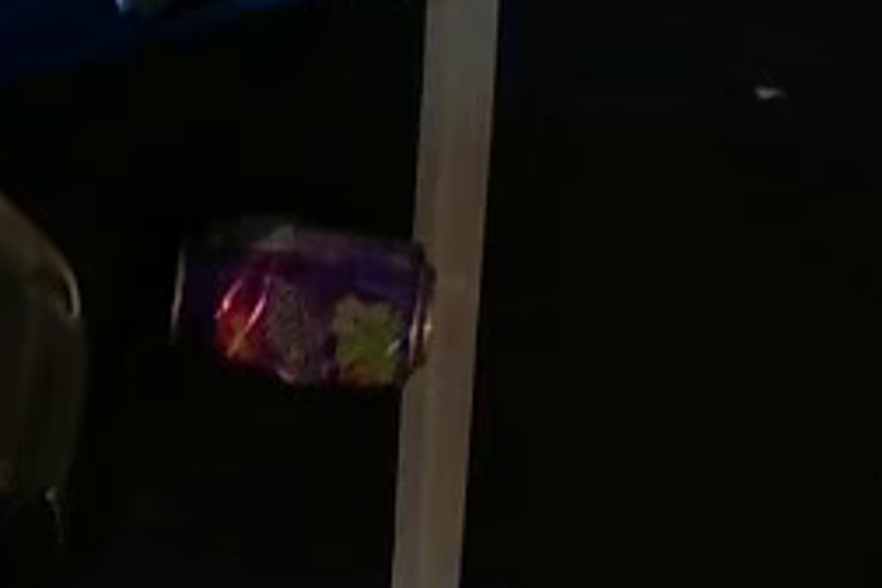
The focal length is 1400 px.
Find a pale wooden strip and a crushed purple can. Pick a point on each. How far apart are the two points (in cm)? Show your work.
Pale wooden strip: at (435, 505), depth ≈ 62.7 cm
Crushed purple can: at (302, 302), depth ≈ 56.7 cm
Gap across the image ≈ 11.0 cm
Depth gap = 62.7 - 56.7 = 6.0 cm
Straight-line distance = √(gap across the image² + depth gap²) = √(11.0² + 6.0²) = 12.5 cm
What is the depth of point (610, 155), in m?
0.611
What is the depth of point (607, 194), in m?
0.613
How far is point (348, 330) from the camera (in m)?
0.568
